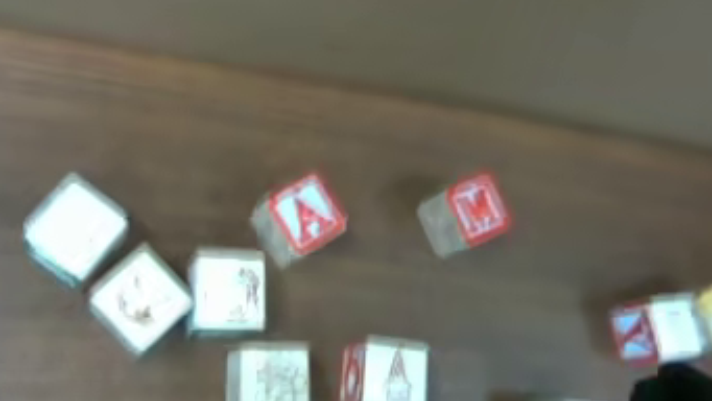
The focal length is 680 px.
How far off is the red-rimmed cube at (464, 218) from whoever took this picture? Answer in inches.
13.3in
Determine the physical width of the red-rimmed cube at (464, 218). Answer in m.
0.043m
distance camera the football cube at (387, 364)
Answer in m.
0.299m
